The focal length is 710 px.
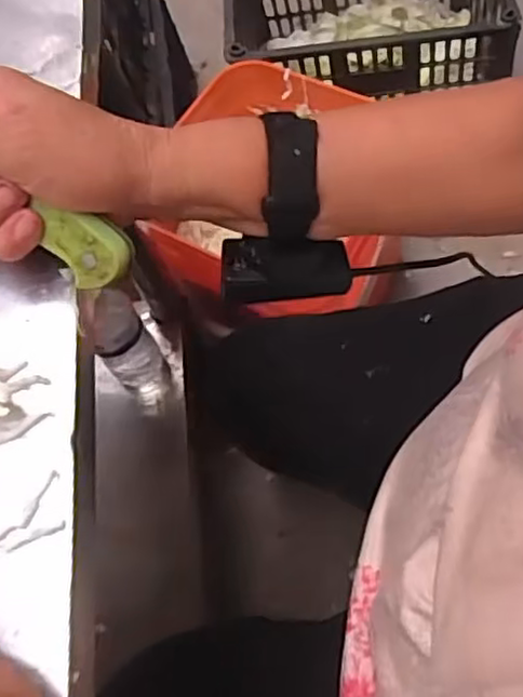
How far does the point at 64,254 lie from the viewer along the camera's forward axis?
348mm

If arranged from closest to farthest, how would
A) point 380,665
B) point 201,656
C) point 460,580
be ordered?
1. point 460,580
2. point 380,665
3. point 201,656

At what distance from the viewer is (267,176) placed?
1.118 ft

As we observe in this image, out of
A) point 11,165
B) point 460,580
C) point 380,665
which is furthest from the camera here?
point 380,665

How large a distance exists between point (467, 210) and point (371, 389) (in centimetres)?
23.2

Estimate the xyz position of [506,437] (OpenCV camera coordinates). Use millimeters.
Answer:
(117, 39, 345)

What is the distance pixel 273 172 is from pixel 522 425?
163 millimetres

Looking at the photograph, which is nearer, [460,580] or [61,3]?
[460,580]

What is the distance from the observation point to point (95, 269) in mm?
346

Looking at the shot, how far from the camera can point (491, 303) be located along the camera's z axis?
0.563 m

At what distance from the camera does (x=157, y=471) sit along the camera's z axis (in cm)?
98.3

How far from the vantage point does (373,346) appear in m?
0.576

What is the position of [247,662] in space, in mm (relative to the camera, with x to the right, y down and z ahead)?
(-3, 232, 644)

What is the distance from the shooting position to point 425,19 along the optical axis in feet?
4.259

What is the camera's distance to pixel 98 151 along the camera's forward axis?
321 millimetres

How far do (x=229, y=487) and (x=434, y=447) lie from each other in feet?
2.463

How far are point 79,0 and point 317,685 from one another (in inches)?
20.89

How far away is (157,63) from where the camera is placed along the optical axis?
1.086 m

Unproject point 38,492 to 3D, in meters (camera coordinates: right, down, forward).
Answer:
(-0.087, 0.052, 0.328)

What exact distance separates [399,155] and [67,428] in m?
0.195

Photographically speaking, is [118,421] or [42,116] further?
[118,421]

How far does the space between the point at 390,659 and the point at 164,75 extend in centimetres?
93.6

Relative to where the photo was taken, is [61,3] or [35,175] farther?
[61,3]
